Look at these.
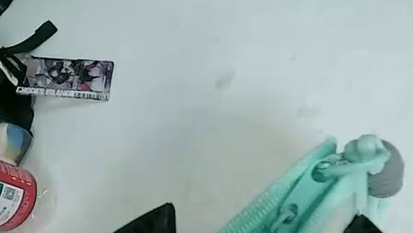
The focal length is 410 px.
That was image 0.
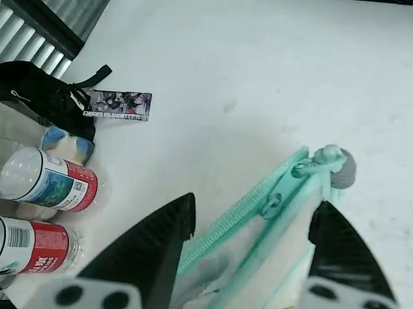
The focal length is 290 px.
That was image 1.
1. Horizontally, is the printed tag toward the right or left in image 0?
Left
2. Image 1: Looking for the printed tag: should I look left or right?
Left
